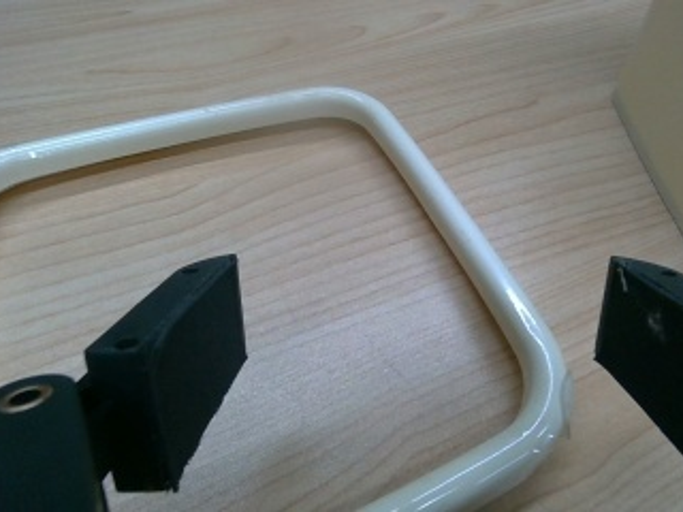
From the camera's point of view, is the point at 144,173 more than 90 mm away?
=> yes
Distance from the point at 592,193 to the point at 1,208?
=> I'd say 21.8 cm.
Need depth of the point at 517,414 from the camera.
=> It's 11.1 cm away.
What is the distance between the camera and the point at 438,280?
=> I'd say 14.9 cm.
